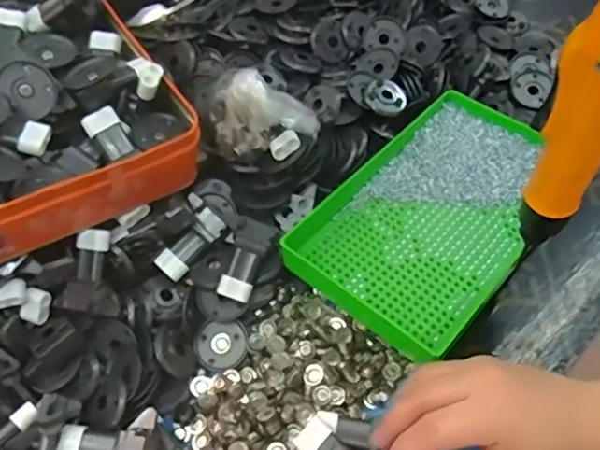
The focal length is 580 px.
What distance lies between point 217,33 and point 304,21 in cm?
8.8

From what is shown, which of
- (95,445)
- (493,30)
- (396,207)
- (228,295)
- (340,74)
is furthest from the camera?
(493,30)

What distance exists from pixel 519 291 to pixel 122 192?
32.4cm

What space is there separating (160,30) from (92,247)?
0.797 feet

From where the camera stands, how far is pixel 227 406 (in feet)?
1.420

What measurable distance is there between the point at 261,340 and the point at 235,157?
0.154 metres

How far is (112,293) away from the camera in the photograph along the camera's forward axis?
1.472 ft

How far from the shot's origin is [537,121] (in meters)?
0.323

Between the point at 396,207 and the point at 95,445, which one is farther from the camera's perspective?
the point at 396,207

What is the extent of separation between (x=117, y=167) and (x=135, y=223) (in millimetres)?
60

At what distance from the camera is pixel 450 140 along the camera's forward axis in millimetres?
530

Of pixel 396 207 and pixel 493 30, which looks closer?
pixel 396 207

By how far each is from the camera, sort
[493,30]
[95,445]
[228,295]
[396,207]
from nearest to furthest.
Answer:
[95,445] < [228,295] < [396,207] < [493,30]

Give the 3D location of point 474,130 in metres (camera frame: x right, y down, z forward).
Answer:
(0.161, -0.088, 0.538)

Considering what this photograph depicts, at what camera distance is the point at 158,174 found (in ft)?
1.445

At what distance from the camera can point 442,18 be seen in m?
0.654

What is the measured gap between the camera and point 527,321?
1.509 feet

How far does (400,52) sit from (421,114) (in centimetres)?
7.7

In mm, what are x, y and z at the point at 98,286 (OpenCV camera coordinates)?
(-152, 46, 438)

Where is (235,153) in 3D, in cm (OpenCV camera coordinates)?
(-5.3, -6.0, 48.5)

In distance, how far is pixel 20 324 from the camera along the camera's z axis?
44.3cm

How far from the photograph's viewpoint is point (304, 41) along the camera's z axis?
567mm

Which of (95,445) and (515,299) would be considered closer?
(95,445)
